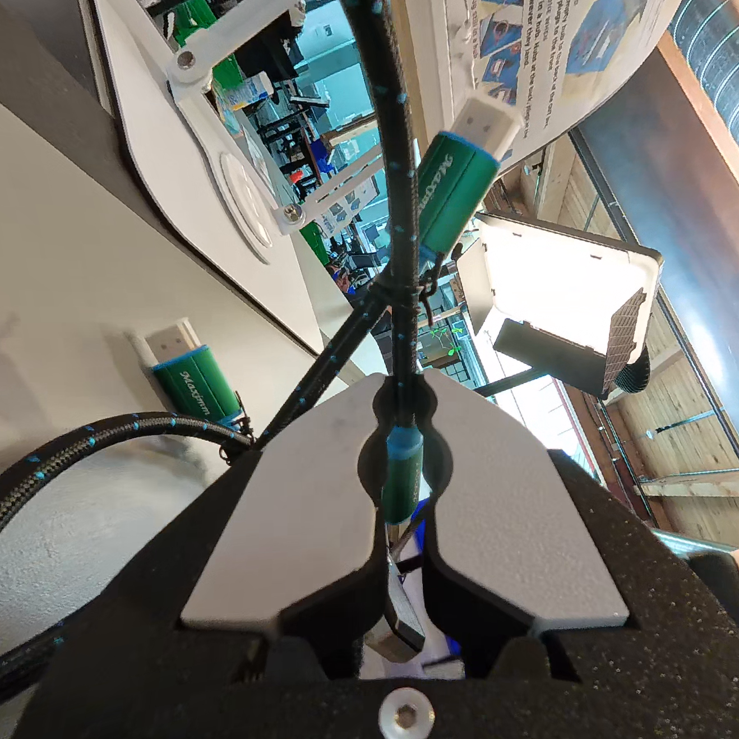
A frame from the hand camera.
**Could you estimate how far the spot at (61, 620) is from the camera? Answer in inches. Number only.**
3

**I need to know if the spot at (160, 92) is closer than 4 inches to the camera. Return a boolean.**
False

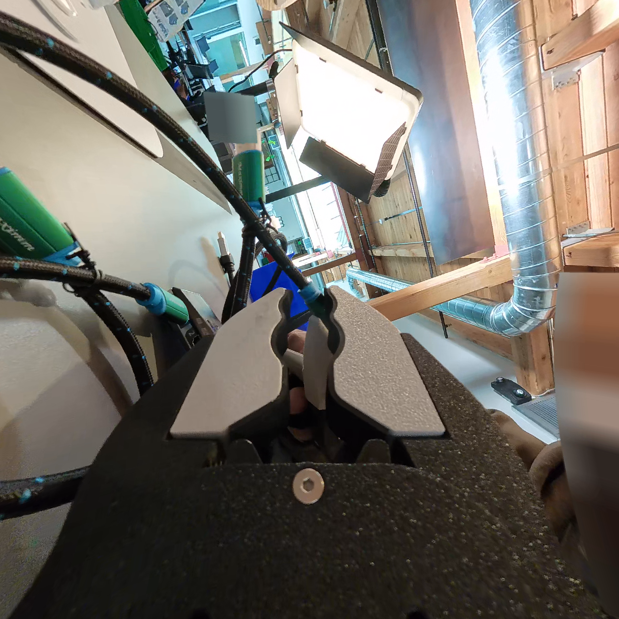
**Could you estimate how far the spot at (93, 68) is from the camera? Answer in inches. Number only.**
3

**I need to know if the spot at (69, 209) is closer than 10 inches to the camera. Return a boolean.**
True

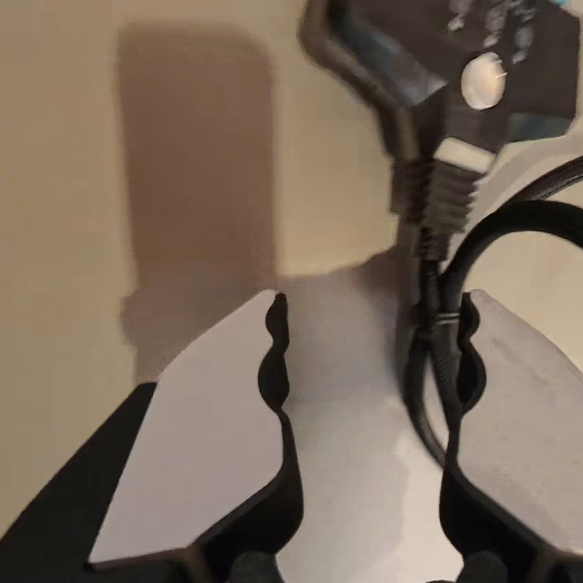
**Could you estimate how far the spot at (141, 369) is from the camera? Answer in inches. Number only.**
7

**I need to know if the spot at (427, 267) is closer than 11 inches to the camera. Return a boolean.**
True

